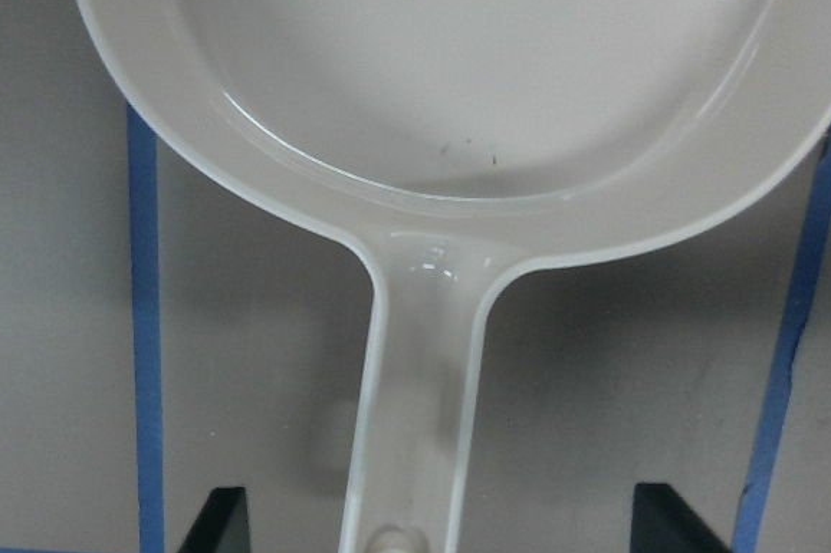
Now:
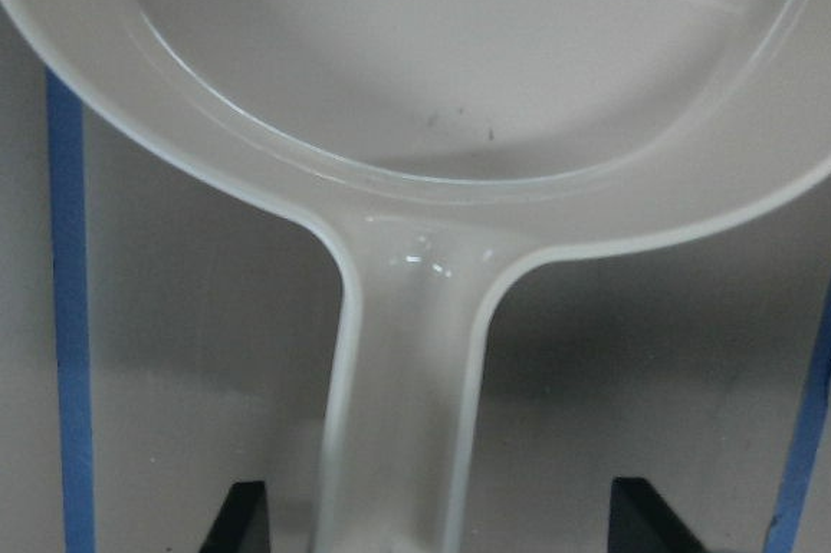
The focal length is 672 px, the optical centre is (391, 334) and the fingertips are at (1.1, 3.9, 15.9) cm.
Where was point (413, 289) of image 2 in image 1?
[428, 291]
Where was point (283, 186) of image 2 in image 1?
[325, 208]
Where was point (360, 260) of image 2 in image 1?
[385, 268]
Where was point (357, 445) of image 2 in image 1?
[384, 416]
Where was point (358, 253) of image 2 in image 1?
[384, 262]
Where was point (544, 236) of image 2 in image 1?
[534, 247]
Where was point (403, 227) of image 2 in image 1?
[420, 241]
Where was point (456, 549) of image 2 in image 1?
[459, 519]
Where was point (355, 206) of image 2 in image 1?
[382, 224]
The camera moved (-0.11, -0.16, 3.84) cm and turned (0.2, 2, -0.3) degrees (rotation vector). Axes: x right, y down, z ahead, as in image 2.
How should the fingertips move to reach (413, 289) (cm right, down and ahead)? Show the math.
In image 1: (428, 291)
Lens distortion: small
With the camera's turn undone = (428, 291) rotated by (-0.2, -2, 0.3) degrees = (405, 294)
Disparity in x = 405 − 413 = -8 px, too small to triangulate
Estimated depth ≈ 14.6 cm
Right of the camera = (x − centre x) × depth ÷ focal length = (413 − 391) × 14.6 ÷ 672 = 0.5 cm
Down from the camera = (y − centre y) × depth ÷ focal length = (289 − 334) × 14.6 ÷ 672 = -1.0 cm
From the fingertips = (right, down, depth) − fingertips = (0.5, -1.0, 14.6) − (1.1, 3.9, 15.9) = (-0.6, -4.9, -1.3) cm
Is that point where the fingertips would close? no
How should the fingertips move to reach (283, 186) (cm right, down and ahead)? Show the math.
In image 1: (325, 208)
Lens distortion: small
With the camera's turn undone = (325, 208) rotated by (-0.2, -2, 0.3) degrees = (302, 210)
Disparity in y = 210 − 186 = 24 px
Pixels from centre = 210 − 334 = -124 px
Depth = (focal length × move down − pixels from centre × move ahead) ÷ disparity = (672 × (-0.16) − (-124) × 3.84) ÷ 24 = (-107.52 − (-476.16)) ÷ 24 = 368.64 ÷ 24 = 15.4 cm
Right of the camera = (x − centre x) × depth ÷ focal length = (283 − 391) × 15.4 ÷ 672 = -2.5 cm
Down from the camera = (y − centre y) × depth ÷ focal length = (186 − 334) × 15.4 ÷ 672 = -3.4 cm
From the fingertips = (right, down, depth) − fingertips = (-2.5, -3.4, 15.4) − (1.1, 3.9, 15.9) = (-3.6, -7.3, -0.5) cm
Is that point where the fingertips would close? no
